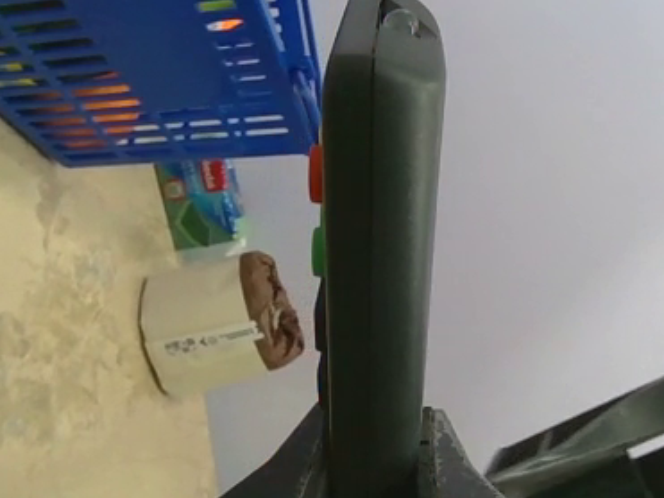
est. distance the blue basket at (104, 11) to the remote control at (376, 190) ... 362 mm
est. distance the point at (369, 326) to the point at (577, 402) ... 753 mm
est. distance the point at (228, 427) to the point at (661, 359) ... 511 mm
est. distance the point at (435, 70) to the point at (144, 416) ... 589 mm
the blue basket at (104, 11) range from camera ... 399 mm
camera proximity the remote control at (376, 190) vs the point at (577, 402) ... the remote control at (376, 190)
